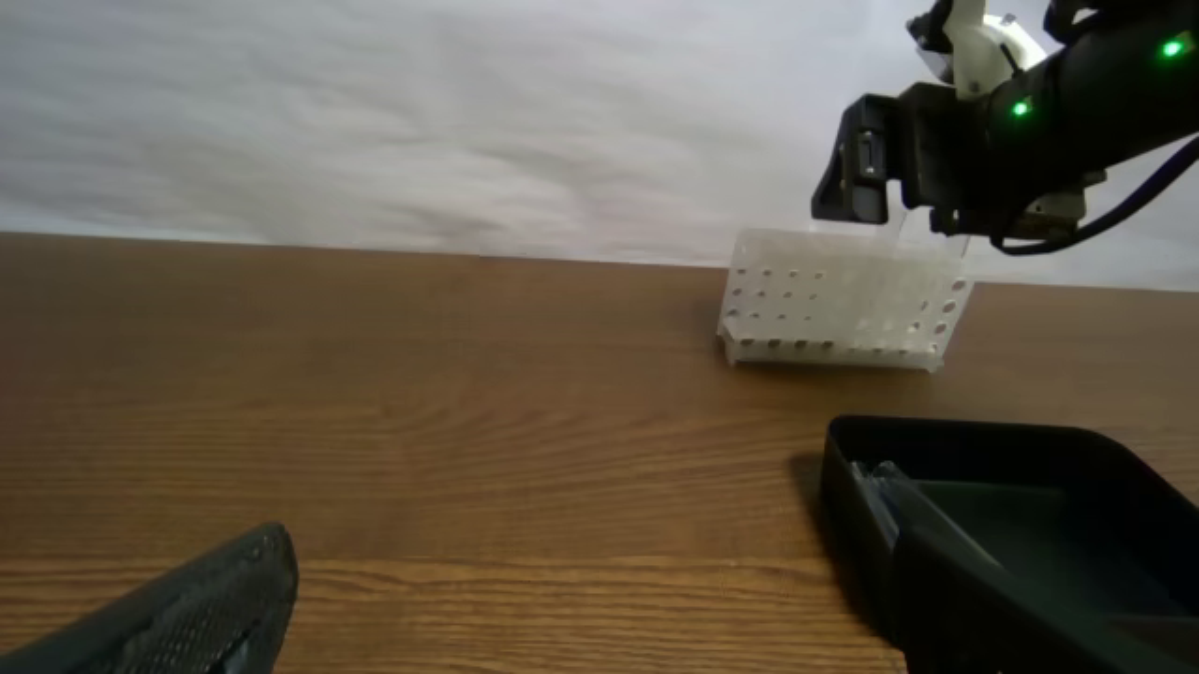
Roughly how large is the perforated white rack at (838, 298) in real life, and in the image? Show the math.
Physical span: about 18.6 cm
Opposite edges: (725, 289), (966, 298)
Apparent span = sqrt((966 - 725)^2 + (298 - 289)^2) = 241 px
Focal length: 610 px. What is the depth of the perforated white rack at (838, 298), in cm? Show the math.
Distance from the camera = focal length * physical span / apparent span = 610 * 18.6 / 241 = 47.1 cm
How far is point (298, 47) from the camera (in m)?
0.530
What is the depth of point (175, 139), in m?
0.566
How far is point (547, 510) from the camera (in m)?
0.338
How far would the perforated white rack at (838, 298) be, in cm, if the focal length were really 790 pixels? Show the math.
Distance from the camera = focal length * physical span / apparent span = 790 * 18.6 / 241 = 61.0 cm
